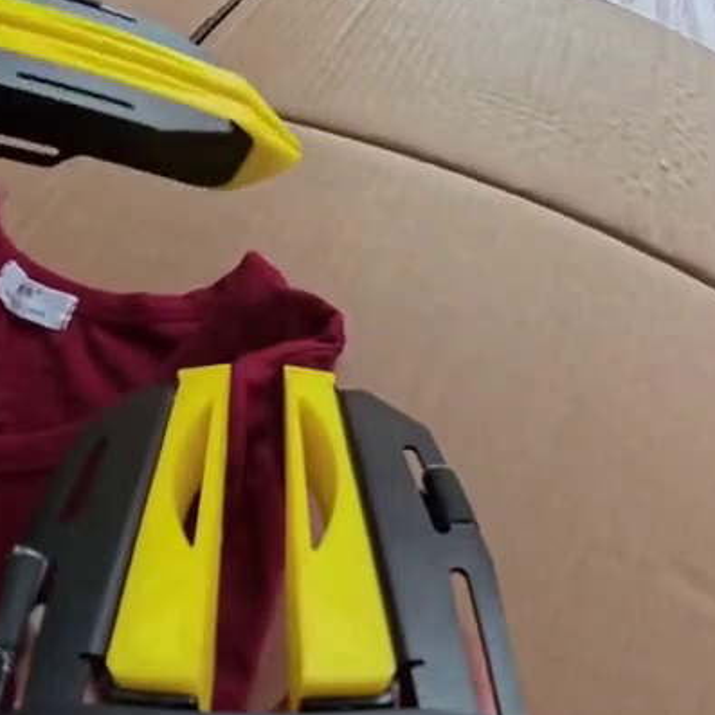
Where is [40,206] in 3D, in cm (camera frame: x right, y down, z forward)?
(-25.7, -13.1, 35.1)

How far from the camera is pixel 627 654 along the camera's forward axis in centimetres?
23.8

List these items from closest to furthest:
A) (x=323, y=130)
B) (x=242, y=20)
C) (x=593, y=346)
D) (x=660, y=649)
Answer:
(x=660, y=649), (x=593, y=346), (x=323, y=130), (x=242, y=20)

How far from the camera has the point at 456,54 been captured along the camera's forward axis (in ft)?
1.349

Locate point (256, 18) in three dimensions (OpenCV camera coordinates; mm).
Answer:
(-86, -343, 438)

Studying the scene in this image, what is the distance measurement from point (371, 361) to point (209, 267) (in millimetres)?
127

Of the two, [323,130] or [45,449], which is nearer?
[45,449]

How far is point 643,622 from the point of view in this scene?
24.5 cm

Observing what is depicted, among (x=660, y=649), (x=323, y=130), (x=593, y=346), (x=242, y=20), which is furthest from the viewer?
(x=242, y=20)

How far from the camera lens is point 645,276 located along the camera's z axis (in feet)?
1.079

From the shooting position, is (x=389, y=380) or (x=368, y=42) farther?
(x=368, y=42)

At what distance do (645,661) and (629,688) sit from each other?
0.058 feet

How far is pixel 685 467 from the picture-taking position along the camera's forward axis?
0.917ft

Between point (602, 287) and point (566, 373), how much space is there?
71 mm

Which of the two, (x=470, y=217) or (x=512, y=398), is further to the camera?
(x=470, y=217)

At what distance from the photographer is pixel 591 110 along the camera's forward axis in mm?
388

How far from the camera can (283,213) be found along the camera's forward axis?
1.126ft

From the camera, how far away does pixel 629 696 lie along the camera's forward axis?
0.228m

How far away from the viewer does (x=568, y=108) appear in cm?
38.8

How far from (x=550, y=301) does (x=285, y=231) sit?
0.595 feet

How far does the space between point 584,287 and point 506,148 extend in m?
0.125

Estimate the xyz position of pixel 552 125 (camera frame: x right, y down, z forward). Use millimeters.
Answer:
(165, -186, 380)

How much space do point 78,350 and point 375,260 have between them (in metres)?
0.204
